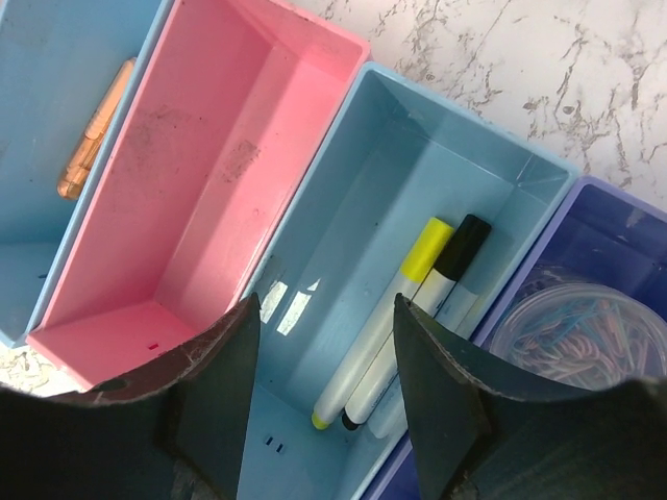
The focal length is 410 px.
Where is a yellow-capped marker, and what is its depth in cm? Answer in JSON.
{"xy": [415, 266], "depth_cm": 18.8}
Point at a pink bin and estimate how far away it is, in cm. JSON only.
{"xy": [248, 78], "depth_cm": 20.3}
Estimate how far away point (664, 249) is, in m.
0.147
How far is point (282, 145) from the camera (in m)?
0.211
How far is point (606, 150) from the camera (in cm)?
17.9
